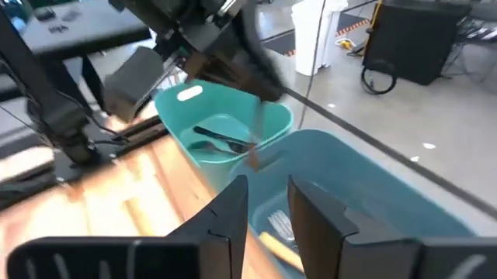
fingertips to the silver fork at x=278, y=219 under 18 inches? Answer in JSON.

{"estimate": true}

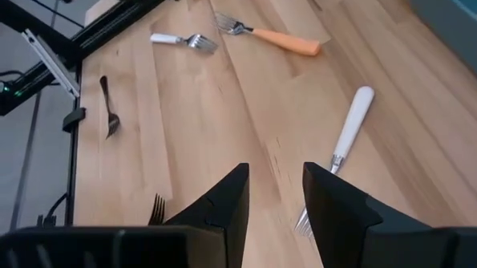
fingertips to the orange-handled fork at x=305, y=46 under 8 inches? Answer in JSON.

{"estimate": false}

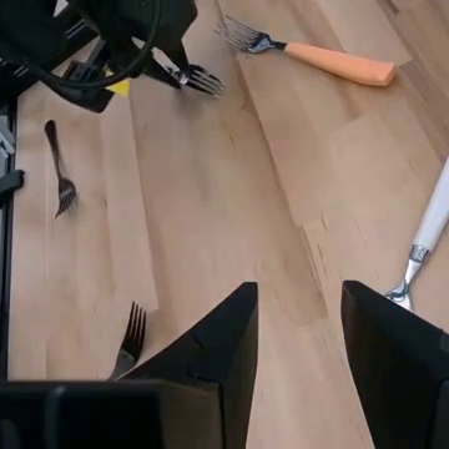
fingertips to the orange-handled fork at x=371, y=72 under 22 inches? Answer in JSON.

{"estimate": true}

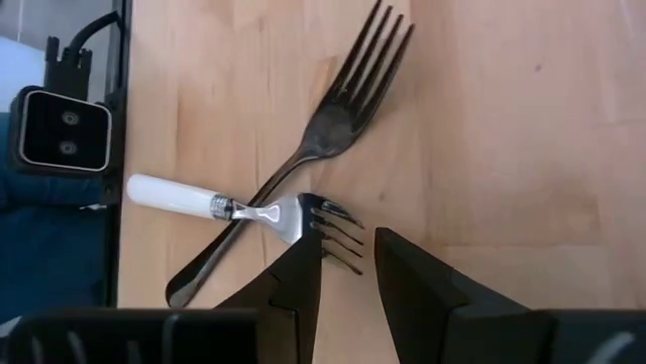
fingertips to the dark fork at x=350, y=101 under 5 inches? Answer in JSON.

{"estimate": true}

